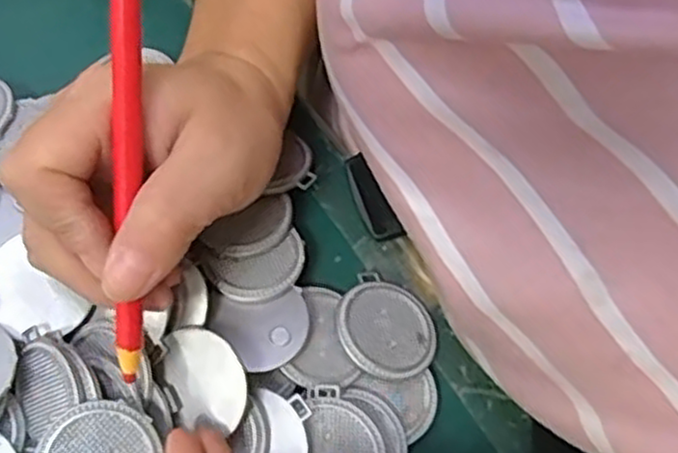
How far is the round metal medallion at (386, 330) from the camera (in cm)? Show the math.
Edge pixels: (337, 332), (436, 332)
Actual span ≈ 3.9 cm
Span in pixels = 436 − 337 = 99 px
Focal length ≈ 750 px
Depth = focal length × actual span ÷ span in pixels = 750 × 3.9 ÷ 99 = 29.5 cm
